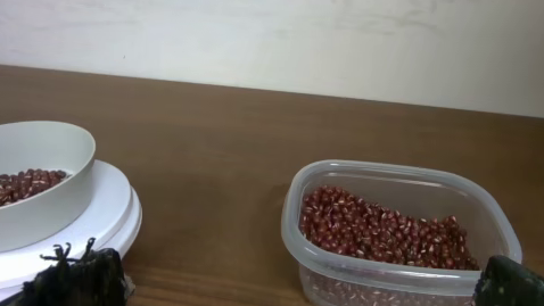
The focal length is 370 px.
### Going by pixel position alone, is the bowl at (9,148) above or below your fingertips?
The bowl at (9,148) appears above the fingertips in the image.

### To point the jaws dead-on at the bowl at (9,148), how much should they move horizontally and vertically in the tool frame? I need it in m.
You'd move 0.251 m left and 0.066 m down.

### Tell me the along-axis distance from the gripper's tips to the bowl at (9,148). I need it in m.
0.202 m along the approach axis.

